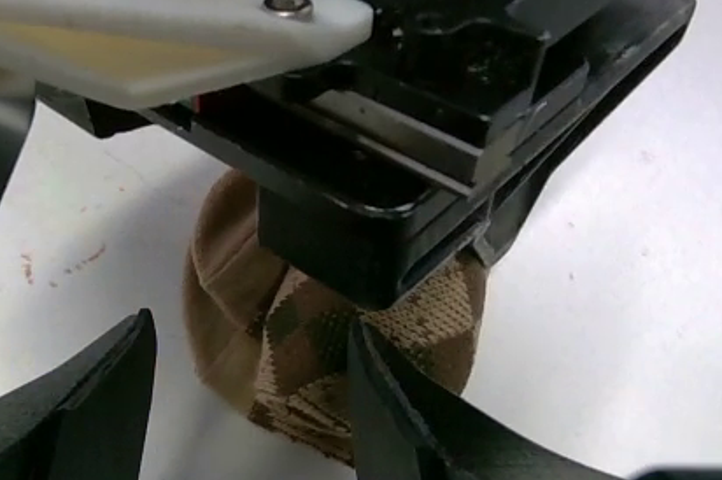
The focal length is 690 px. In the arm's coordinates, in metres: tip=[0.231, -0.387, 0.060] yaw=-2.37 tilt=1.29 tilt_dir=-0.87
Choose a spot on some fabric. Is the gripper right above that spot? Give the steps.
Fabric: at (267, 326)
Going straight down, the gripper lands at: (250, 334)
Offset right in the image ≈ 0.006 m
Offset up in the image ≈ 0.006 m
Image right, in the arm's axes = (cos(yaw), sin(yaw)) = (cos(-2.37), sin(-2.37)) = (-0.717, -0.697)
Image up, in the arm's axes = (-sin(yaw), cos(yaw)) = (0.697, -0.717)
Move = offset right · image right + offset up · image up = 0.006 · (-0.717, -0.697) + 0.006 · (0.697, -0.717) = (0.000, -0.008) m
Goal = tip + move = (0.231, -0.387) + (0.000, -0.008) = (0.231, -0.395) m
Distance to move = √(0.000² + (-0.008)²) = 0.008 m
Lined up (within 0.02 m)? 0.008 < 0.02, so yes
